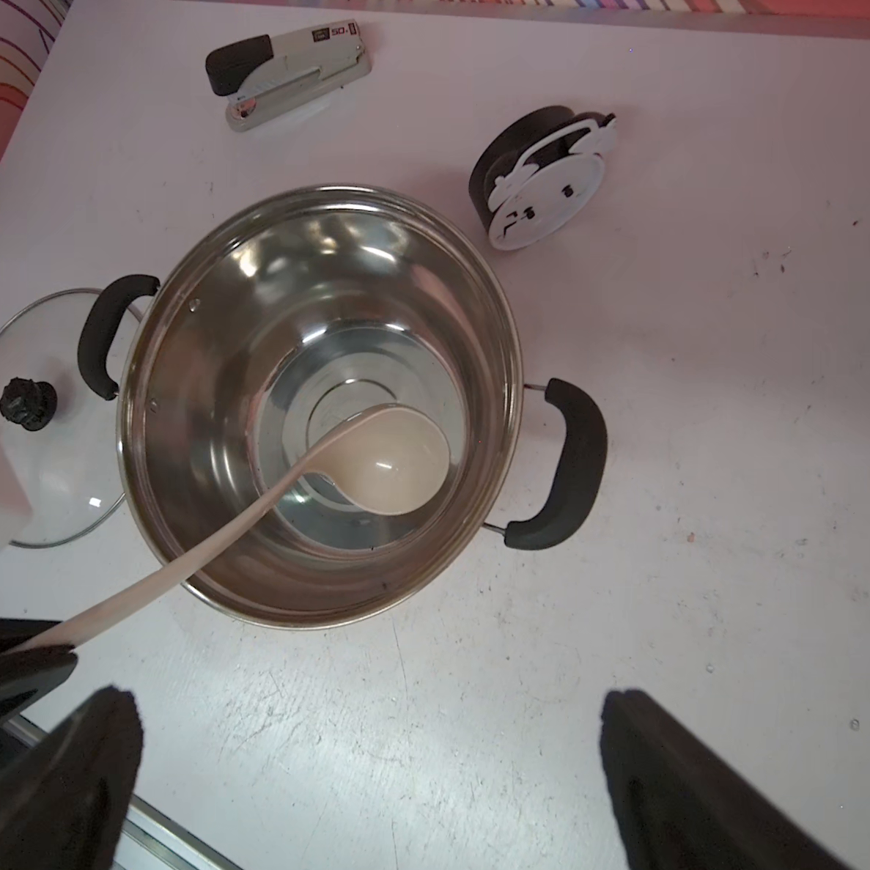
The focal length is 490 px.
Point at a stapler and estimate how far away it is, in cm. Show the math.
Location: (290, 71)
Edge pixels: (219, 95), (359, 31)
Size in the image = √((359 − 219)² + (95 − 31)²) = 154 px
Physical size ≈ 14.2 cm
Depth = focal length × physical size ÷ size in the image = 490 × 14.2 ÷ 154 = 45.2 cm
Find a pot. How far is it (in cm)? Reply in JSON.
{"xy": [195, 382], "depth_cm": 38.5}
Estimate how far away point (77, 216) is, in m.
0.543
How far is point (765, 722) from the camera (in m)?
0.308
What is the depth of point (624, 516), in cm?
35.1
